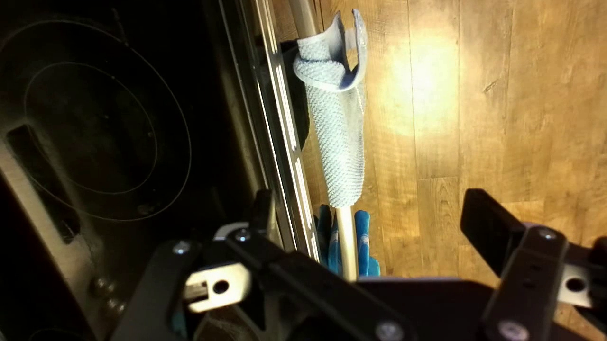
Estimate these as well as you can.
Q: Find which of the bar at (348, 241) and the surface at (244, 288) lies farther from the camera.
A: The bar at (348, 241)
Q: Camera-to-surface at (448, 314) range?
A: 83 millimeters
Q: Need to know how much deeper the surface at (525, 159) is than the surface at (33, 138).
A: 842 millimeters
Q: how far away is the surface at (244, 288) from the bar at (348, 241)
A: 388 millimeters
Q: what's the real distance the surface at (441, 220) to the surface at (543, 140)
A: 462 millimeters
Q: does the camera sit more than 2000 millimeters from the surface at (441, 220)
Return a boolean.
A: False
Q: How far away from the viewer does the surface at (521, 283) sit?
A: 85 millimeters
